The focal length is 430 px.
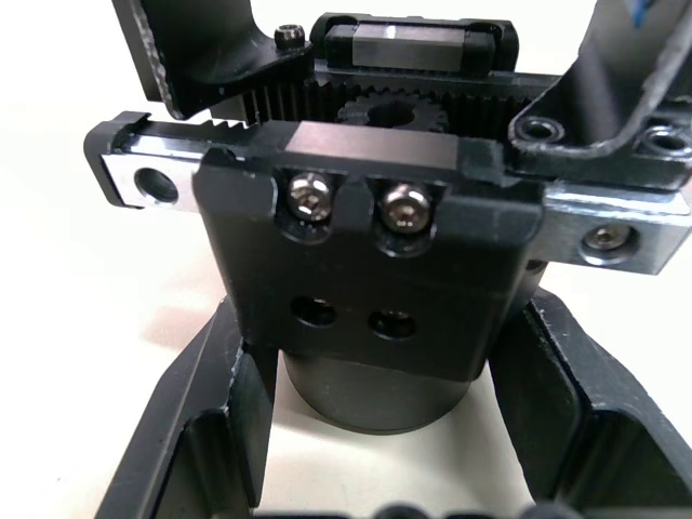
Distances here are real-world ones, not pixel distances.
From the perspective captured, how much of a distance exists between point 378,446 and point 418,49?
7.5 centimetres

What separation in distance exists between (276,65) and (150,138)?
0.85 inches

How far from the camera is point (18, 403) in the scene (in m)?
0.092

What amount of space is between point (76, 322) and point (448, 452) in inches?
3.71

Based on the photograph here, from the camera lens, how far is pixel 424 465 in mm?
85

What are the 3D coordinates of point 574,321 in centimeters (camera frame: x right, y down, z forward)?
(3.7, 1.0, 6.7)

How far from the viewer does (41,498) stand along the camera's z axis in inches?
3.13

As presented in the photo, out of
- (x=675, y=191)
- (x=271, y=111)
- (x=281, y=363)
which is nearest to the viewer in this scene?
(x=675, y=191)

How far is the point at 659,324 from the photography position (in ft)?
0.347

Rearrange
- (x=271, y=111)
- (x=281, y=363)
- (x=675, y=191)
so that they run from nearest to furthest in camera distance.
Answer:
(x=675, y=191) → (x=271, y=111) → (x=281, y=363)

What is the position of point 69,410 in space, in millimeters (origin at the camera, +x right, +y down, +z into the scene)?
(-60, 33, 91)

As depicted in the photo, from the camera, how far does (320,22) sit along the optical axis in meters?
0.073

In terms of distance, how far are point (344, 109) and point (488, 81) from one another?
0.024 metres

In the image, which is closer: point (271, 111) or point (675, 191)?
point (675, 191)

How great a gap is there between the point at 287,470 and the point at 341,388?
0.96 inches

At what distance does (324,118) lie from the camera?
7.2 centimetres

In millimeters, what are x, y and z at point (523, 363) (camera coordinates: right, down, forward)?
(30, 18, 70)

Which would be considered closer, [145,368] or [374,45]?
[374,45]

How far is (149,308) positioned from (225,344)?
5.1 cm

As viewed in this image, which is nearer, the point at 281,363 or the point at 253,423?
the point at 253,423

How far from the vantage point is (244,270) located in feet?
0.177

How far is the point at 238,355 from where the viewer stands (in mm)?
66

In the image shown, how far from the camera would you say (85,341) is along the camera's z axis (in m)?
0.103
